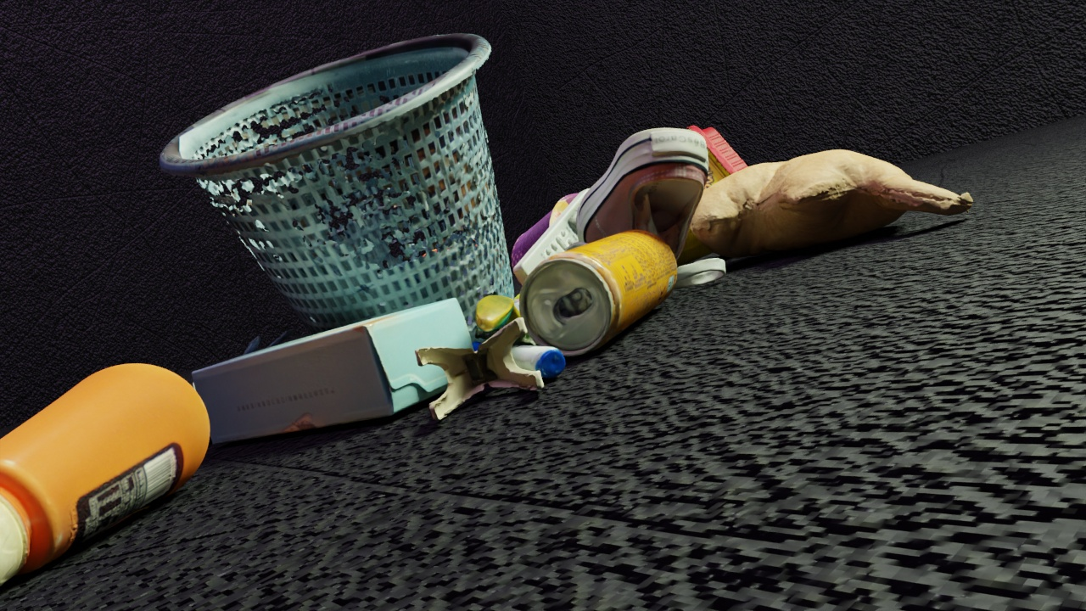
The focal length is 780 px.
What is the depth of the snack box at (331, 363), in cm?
46.9
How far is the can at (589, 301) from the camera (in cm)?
48.5
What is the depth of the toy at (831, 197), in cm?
63.0
